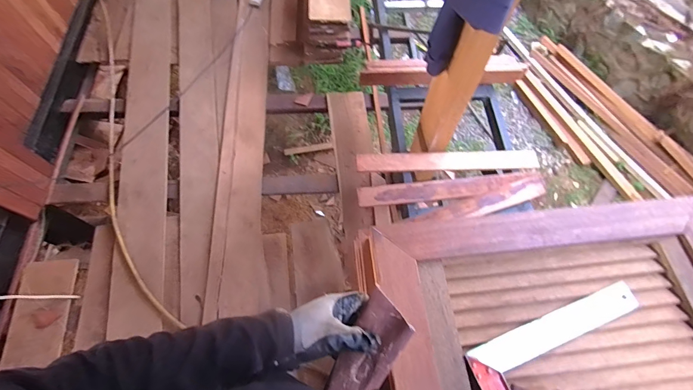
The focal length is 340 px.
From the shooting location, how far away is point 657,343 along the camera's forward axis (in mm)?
523

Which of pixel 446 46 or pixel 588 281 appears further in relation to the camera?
pixel 446 46

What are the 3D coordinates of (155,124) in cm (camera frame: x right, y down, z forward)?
(-89.0, -32.7, 160.2)

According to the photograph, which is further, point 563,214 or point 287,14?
point 287,14

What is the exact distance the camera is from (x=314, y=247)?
141.4cm

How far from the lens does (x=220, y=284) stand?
4.370 ft

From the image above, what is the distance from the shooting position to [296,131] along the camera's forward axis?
2.501m

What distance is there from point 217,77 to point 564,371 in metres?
1.778

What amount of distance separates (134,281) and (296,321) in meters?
1.227

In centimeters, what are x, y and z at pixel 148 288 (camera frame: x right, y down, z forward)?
(-76.9, 36.4, 133.1)

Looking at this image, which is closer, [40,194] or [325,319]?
[325,319]

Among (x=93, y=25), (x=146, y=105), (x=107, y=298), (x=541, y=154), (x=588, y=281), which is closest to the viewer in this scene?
(x=588, y=281)

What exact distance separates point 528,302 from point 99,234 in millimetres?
1520

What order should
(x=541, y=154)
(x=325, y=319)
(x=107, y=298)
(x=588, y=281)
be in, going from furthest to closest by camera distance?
(x=541, y=154) → (x=107, y=298) → (x=588, y=281) → (x=325, y=319)

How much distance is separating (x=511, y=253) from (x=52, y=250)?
2305 mm

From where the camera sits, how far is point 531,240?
565 mm

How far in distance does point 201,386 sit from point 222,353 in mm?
33

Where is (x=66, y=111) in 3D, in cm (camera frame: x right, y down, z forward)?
(-137.3, -41.1, 168.2)

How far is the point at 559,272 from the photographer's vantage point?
1.879 ft

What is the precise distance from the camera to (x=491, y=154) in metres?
1.142

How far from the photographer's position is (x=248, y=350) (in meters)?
0.365

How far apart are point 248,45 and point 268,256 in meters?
1.153

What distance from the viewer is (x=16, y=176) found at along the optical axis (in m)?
1.271
